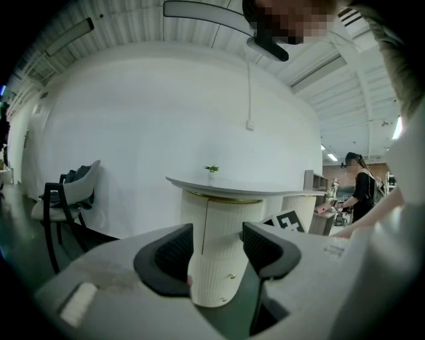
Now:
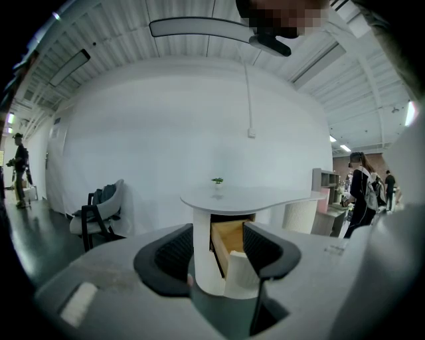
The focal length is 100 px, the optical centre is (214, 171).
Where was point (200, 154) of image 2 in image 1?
[193, 139]
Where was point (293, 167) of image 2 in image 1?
[286, 166]
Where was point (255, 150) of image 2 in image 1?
[251, 143]
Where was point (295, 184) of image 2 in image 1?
[287, 184]
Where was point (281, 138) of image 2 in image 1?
[277, 136]
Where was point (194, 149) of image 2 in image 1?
[187, 133]
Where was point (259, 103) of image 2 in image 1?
[259, 99]
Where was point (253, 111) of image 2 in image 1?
[252, 105]
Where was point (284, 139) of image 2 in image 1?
[280, 137]
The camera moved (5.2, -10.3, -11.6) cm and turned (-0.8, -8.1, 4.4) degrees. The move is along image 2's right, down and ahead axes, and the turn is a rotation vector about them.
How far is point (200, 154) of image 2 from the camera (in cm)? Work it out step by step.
Match in image 1: (193, 139)
Lens distortion: small
Corrected for the turn = (193, 139) rotated by (0.8, 8.1, -4.4) degrees = (205, 139)
Disparity in y = 139 - 154 = -15 px
Pixels from centre = 139 - 171 = -32 px
Depth = (focal length * move down - pixels from centre * move ahead) / disparity = (100 * (-10.3) - (-32) * (-11.6)) / (-15) = (-1030 - 371.2) / (-15) = -1401.2 / (-15) = 93.4 cm
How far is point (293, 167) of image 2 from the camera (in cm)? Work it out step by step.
Match in image 1: (286, 166)
Lens distortion: too large to triangulate
Depth by eye ~ 108.9 cm
